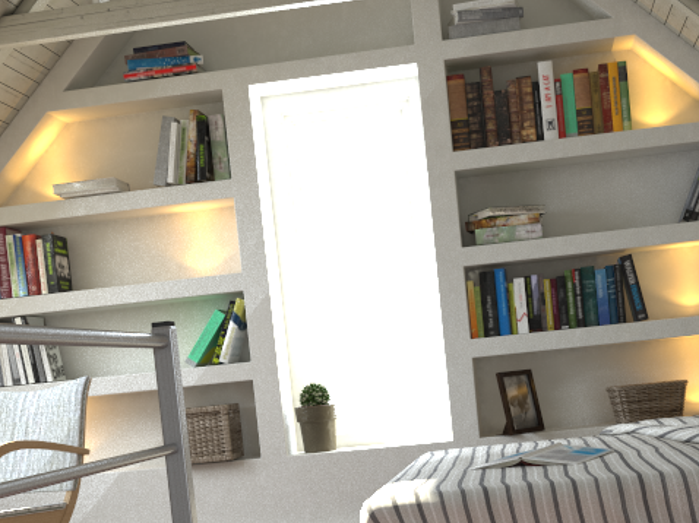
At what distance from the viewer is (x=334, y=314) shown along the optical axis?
497cm

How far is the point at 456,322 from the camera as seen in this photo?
453 centimetres

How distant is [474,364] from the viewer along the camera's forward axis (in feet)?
15.2

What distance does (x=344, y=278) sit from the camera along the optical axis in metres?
4.97

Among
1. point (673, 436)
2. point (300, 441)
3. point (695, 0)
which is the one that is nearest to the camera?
point (673, 436)

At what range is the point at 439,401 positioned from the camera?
15.5 ft

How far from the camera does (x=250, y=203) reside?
4674mm

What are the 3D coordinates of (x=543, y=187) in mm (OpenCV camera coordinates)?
(700, -261, 4726)

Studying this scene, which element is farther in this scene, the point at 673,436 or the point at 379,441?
the point at 379,441

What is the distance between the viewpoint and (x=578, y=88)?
4.57 meters

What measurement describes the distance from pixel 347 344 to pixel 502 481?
224cm

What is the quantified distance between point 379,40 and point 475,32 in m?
0.41

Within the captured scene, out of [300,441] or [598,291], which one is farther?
[300,441]

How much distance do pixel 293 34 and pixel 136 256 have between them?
1.00 m

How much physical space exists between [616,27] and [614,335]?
104 centimetres

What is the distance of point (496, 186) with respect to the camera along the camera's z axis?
4752 mm

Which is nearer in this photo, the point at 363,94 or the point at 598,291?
the point at 598,291

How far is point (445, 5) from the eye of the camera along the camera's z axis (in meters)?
4.83

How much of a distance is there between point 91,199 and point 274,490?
1.24m

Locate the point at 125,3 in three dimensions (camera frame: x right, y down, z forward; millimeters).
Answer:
(-704, -797, 4231)

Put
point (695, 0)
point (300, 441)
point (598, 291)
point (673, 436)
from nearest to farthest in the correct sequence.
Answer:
1. point (673, 436)
2. point (695, 0)
3. point (598, 291)
4. point (300, 441)

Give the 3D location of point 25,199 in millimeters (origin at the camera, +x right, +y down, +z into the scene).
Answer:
(-1231, -227, 5010)

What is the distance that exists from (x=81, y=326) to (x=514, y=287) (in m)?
1.66
